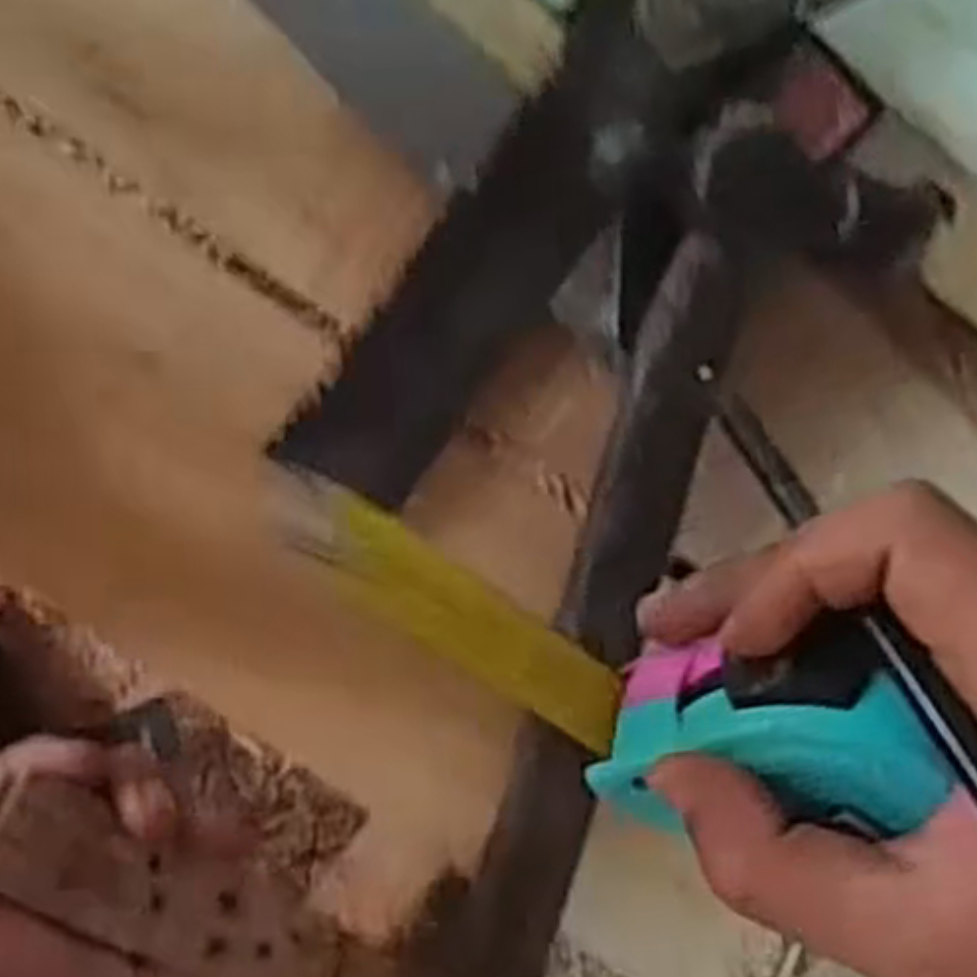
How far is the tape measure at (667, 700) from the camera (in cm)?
32.3
